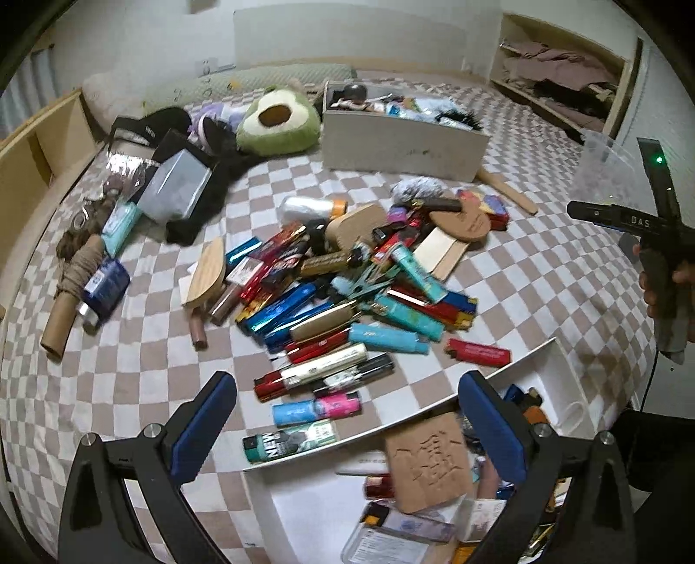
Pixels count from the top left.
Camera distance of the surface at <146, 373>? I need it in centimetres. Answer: approx. 22.1 cm
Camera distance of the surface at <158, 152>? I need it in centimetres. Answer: approx. 31.5 cm
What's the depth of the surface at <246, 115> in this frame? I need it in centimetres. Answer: approx. 41.5 cm
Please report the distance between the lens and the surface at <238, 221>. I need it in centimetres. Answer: approx. 36.4 cm
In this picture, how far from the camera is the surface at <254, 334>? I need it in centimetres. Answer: approx. 26.6 cm
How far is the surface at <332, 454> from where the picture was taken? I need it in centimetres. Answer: approx. 19.2 cm
